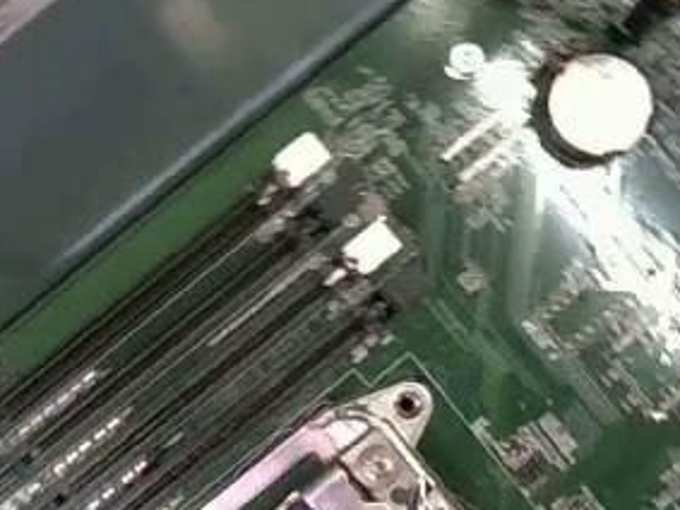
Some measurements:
[request] Find the distance between the motherboard at (676,357) and the camera. Report lengths in m. Digits only.
[reply] 0.196
[request] What depth would a depth sensor at the camera report for the spot at (10,265)? Report lengths in m. Digits only.
[reply] 0.159
[request] i need the depth for the spot at (594,66)
Report lengths in m. Digits only.
[reply] 0.193
[request] How far is the spot at (539,323) from where the picture was taken? Report lengths in m. Digits only.
[reply] 0.194
[request] What's the spatial distance between the motherboard at (676,357) and the spot at (539,323)? Report lengths in m. Digits only.
[reply] 0.029
